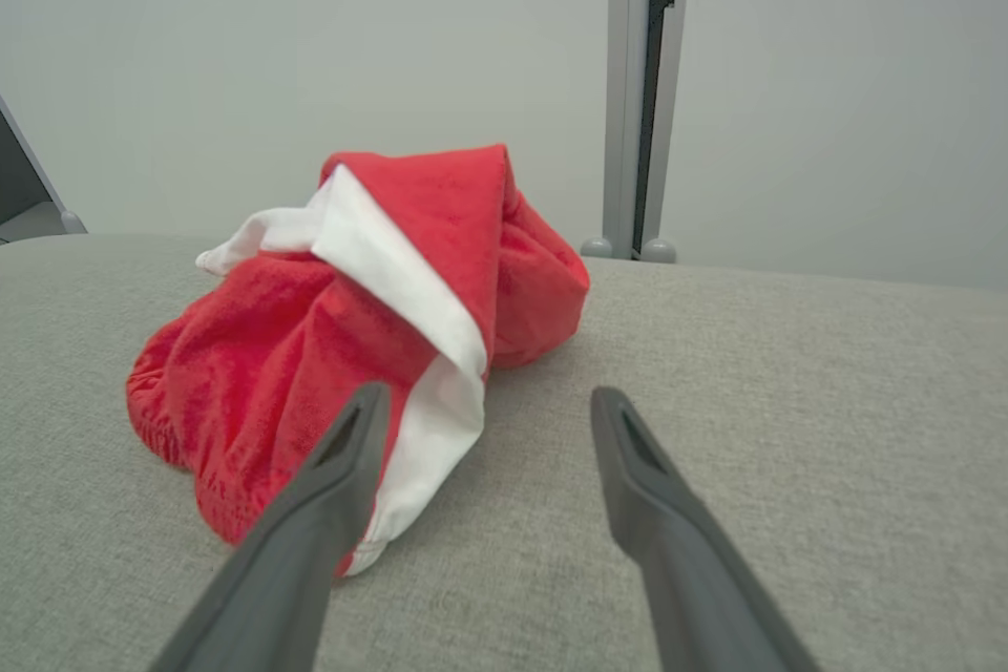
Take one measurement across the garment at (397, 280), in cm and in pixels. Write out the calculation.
True span ≈ 13.0 cm
Endpoints: (201, 512), (506, 153)
Span in the image = √((506 − 201)² + (512 − 153)²) = 471 px
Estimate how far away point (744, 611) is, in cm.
6.3
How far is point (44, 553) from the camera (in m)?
0.169
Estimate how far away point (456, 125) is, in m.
0.570
